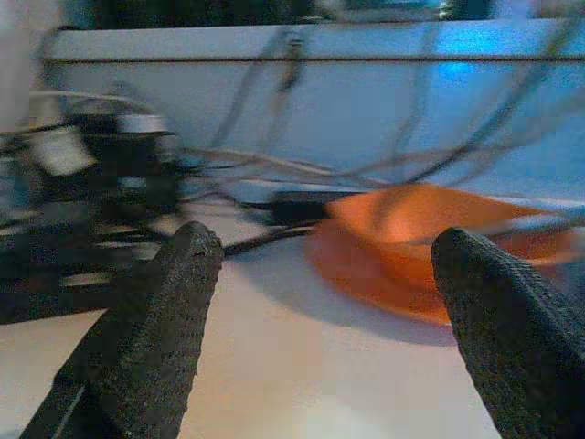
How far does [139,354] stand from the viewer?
0.060 meters

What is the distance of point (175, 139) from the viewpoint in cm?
49.5

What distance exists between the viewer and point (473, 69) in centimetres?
40.8

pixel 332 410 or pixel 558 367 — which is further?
pixel 332 410

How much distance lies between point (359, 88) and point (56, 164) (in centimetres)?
35.9

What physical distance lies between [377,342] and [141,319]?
213 millimetres

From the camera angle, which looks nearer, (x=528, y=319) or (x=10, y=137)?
(x=528, y=319)

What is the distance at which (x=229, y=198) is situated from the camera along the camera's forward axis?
0.521m

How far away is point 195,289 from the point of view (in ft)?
0.275

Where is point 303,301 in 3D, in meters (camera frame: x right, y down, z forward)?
(0.006, 0.064, 0.297)

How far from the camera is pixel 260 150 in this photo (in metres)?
0.507

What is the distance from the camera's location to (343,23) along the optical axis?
1.341 feet

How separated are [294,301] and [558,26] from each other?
0.377 metres

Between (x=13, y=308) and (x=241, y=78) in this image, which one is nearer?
(x=13, y=308)

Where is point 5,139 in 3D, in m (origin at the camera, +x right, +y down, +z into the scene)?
(-0.349, -0.098, 0.441)

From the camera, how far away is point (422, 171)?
1.506 feet
